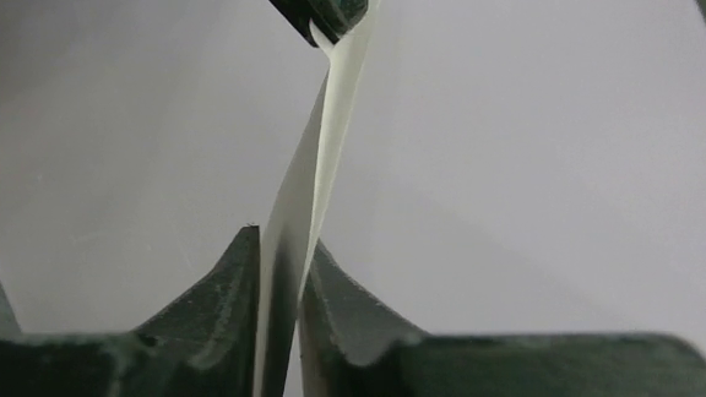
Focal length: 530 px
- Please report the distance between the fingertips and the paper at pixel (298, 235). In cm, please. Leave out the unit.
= 2.3
